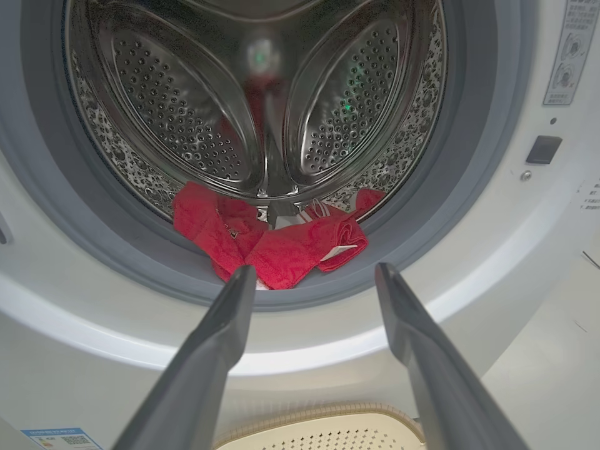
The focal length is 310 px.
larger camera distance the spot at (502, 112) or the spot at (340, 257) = spot at (340, 257)
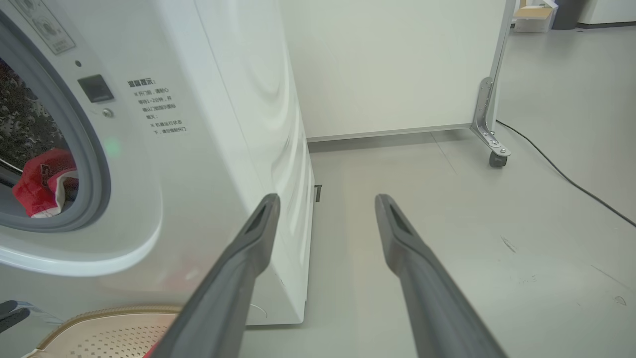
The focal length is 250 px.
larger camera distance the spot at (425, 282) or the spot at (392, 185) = spot at (392, 185)
